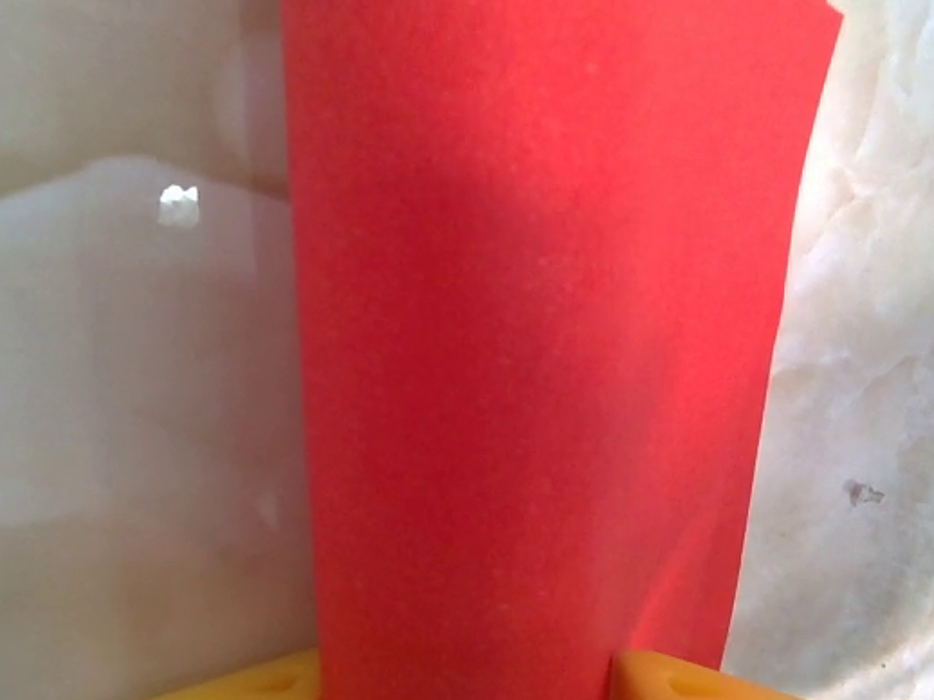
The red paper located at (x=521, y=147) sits 67 mm from the gripper's fingertips.
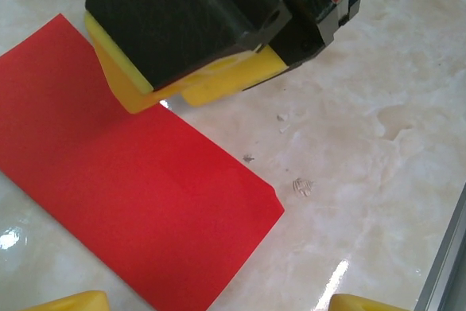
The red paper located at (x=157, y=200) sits 109 mm from the gripper's fingertips.
